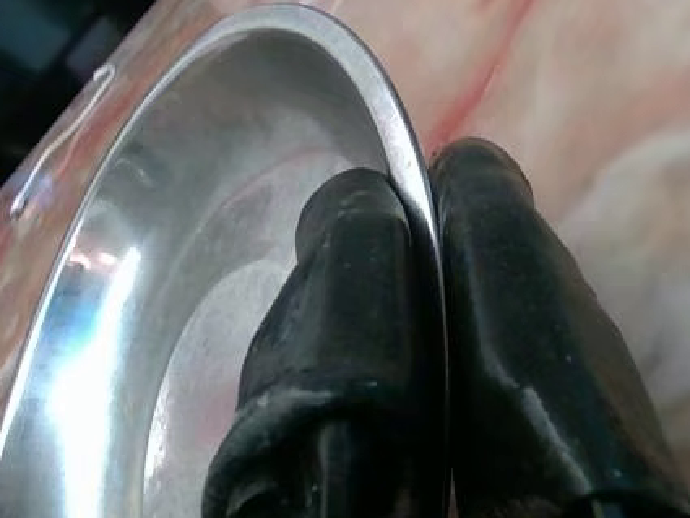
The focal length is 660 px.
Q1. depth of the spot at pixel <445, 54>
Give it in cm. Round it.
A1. 25 cm.

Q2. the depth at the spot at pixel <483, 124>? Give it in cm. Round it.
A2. 22 cm.

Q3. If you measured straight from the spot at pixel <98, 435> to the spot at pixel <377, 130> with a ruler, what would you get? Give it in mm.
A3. 161 mm.

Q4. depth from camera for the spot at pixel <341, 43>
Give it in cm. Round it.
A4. 11 cm.

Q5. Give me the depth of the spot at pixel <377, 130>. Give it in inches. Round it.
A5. 4 in.

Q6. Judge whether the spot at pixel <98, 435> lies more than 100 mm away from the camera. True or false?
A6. True.

